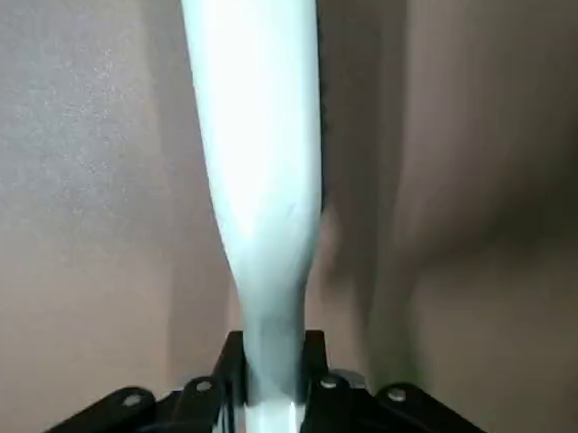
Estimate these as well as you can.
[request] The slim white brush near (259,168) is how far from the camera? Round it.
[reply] 0.13 meters
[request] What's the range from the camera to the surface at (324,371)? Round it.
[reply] 0.12 meters
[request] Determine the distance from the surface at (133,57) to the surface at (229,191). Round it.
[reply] 0.09 meters
